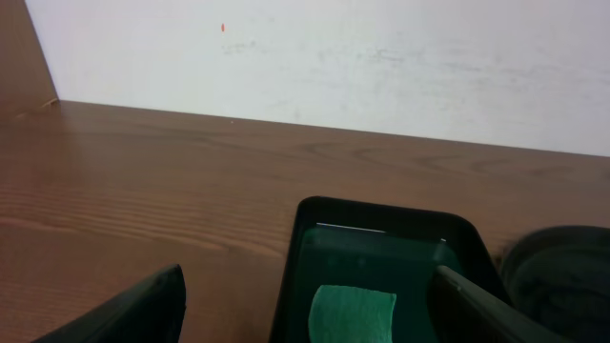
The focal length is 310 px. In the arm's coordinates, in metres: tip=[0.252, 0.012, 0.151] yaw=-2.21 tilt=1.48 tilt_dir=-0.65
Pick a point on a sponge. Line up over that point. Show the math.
Sponge: pixel (350, 313)
Going straight down, the gripper lands: below the image
Gap right in the image ~ 0.046 m
Gap up in the image ~ 0.081 m
Image right, in the arm's axes = (cos(yaw), sin(yaw)) = (cos(-2.21), sin(-2.21)) = (-0.597, -0.803)
Image up, in the arm's axes = (-sin(yaw), cos(yaw)) = (0.803, -0.597)
Move = gap right * image right + gap up * image up = 0.046 * (-0.597, -0.803) + 0.081 * (0.803, -0.597) = (0.038, -0.085) m
Goal = tip + move = (0.252, 0.012) + (0.038, -0.085) = (0.290, -0.073) m
Distance to move = sqrt(0.038**2 + (-0.085)**2) = 0.093 m
Already lined up (within 0.02 m)? 0.093 >= 0.02, so no
